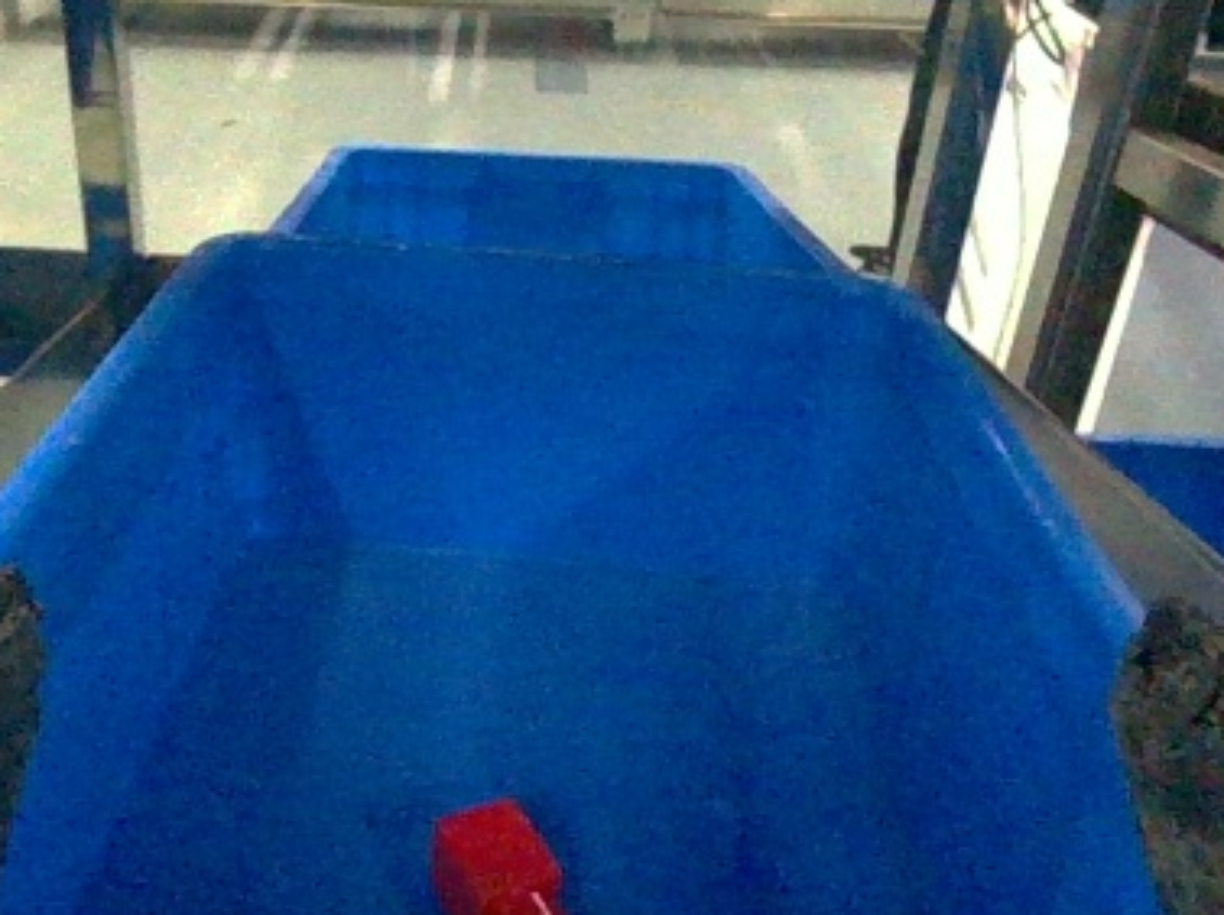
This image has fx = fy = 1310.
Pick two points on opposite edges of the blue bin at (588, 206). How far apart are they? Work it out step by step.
Physical size ~ 33.8 cm
Endpoints: (306, 187), (798, 221)
Apparent size = sqrt((798 - 306)**2 + (221 - 187)**2) = 493 px
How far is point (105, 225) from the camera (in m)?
1.08
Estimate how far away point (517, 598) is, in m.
0.63
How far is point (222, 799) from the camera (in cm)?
50.3
